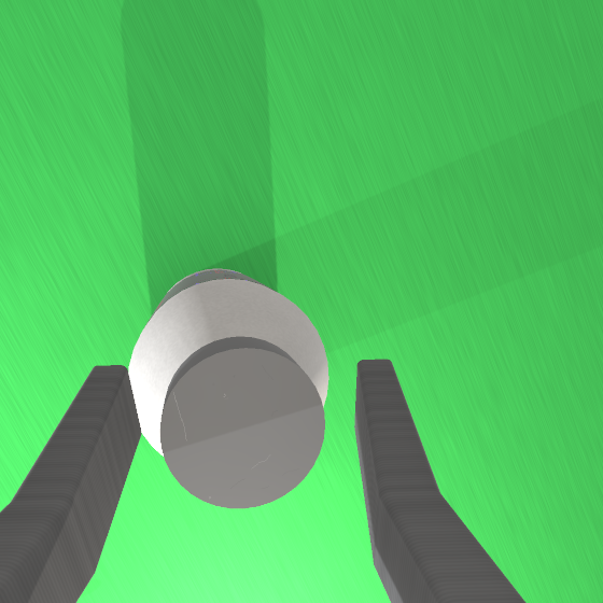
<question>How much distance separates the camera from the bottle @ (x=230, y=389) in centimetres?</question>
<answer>9.8 centimeters</answer>
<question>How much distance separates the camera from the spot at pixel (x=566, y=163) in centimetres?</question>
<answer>23.8 centimeters</answer>
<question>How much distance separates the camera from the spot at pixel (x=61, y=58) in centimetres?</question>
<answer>19.6 centimeters</answer>
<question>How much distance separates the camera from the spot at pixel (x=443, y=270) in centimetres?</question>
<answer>23.2 centimeters</answer>
